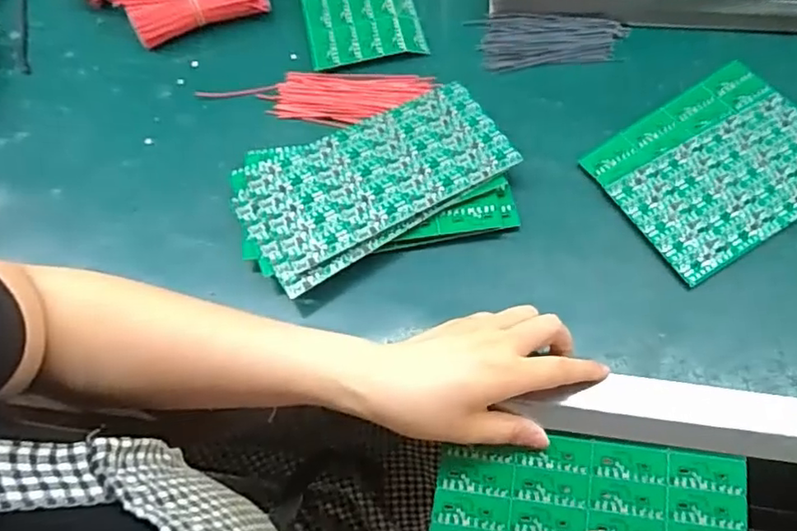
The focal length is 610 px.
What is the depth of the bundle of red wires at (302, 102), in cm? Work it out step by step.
Edges: (196, 94), (411, 100)
Actual span ~ 18.8 cm
Span in the image = sqrt((411 - 196)**2 + (100 - 94)**2) = 215 px
Depth = focal length * actual span / span in the image = 610 * 18.8 / 215 = 53.3 cm
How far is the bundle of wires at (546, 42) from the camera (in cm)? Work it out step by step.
Edges: (478, 43), (626, 36)
Actual span ~ 13.9 cm
Span in the image = sqrt((626 - 478)**2 + (43 - 36)**2) = 148 px
Depth = focal length * actual span / span in the image = 610 * 13.9 / 148 = 57.3 cm
